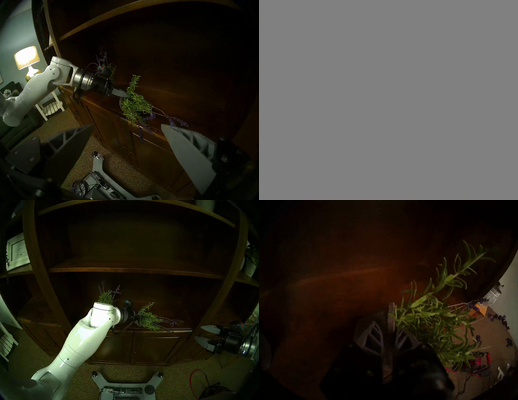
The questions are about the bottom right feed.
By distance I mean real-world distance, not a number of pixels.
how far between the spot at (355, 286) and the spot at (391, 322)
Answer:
approximately 0.186 m
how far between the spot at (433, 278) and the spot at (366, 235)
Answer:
approximately 0.316 m
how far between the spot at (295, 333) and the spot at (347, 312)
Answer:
approximately 0.104 m
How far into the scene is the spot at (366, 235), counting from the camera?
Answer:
approximately 0.245 m
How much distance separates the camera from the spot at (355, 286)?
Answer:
approximately 0.262 m
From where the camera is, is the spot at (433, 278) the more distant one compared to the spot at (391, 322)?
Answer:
yes
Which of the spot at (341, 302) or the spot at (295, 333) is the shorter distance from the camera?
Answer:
the spot at (295, 333)
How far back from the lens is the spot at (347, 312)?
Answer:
approximately 0.207 m
